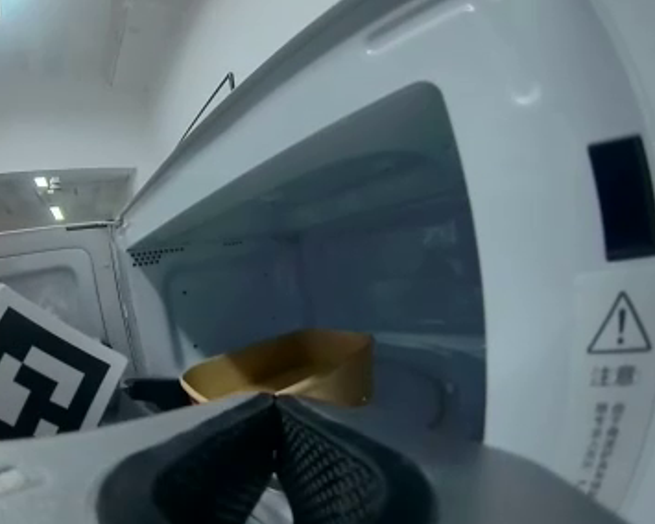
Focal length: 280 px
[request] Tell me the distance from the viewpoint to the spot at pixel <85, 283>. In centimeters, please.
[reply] Somewhere near 20.1 cm.
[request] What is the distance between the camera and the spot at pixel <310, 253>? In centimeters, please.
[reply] Approximately 44.1 cm.
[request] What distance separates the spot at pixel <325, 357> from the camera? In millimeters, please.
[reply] Somewhere near 316 mm.
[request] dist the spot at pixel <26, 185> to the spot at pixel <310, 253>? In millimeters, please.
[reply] It comes to 4922 mm.
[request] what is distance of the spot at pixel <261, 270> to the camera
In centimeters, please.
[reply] I'd say 38.6 cm.
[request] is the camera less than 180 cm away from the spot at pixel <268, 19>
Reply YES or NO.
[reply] YES
